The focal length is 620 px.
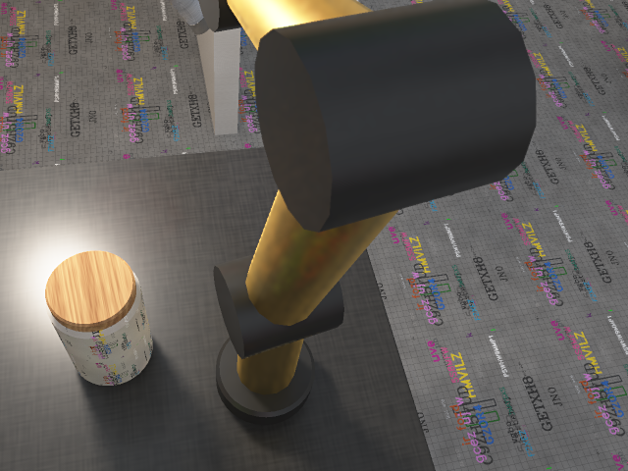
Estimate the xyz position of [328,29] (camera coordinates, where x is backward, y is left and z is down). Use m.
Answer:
(-0.230, -0.005, -0.076)

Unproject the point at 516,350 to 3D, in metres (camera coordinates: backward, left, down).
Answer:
(-1.769, -0.572, 0.325)

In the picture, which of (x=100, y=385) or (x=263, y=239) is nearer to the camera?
(x=263, y=239)

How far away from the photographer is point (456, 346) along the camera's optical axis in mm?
1753

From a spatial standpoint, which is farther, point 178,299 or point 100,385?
point 178,299

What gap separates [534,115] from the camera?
0.244 metres

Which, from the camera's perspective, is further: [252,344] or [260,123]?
[252,344]

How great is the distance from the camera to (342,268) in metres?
0.373

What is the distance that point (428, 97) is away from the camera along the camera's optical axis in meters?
0.225

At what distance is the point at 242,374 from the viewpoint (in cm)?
63.5

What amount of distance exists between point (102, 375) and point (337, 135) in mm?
513

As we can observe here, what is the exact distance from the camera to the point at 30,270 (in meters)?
0.735

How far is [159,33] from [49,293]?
194.4cm

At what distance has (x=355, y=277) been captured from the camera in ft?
2.575

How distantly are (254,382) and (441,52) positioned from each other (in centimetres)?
46.6

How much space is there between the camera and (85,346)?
579 millimetres

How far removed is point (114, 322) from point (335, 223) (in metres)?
0.381

